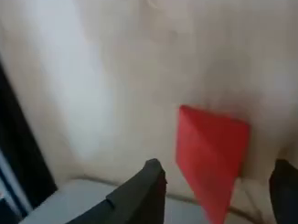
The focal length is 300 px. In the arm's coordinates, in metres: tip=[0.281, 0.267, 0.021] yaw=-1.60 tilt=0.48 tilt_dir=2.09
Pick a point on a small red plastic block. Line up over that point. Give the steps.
Small red plastic block: at (211, 165)
Where the gripper would land: (216, 175)
Offset right in the image: about -0.002 m
Offset up in the image: about 0.006 m
Image right, in the arm's axes = (cos(yaw), sin(yaw)) = (cos(-1.60), sin(-1.60)) = (-0.029, -1.000)
Image up, in the arm's axes = (-sin(yaw), cos(yaw)) = (1.000, -0.029)
Move = offset right * image right + offset up * image up = -0.002 * (-0.029, -1.000) + 0.006 * (1.000, -0.029) = (0.006, 0.002) m
Target = tip + move = (0.281, 0.267) + (0.006, 0.002) = (0.287, 0.269) m
Distance to move = sqrt(0.006^2 + 0.002^2) = 0.006 m
Lined up already (within 0.02 m)? 0.006 < 0.02, so yes
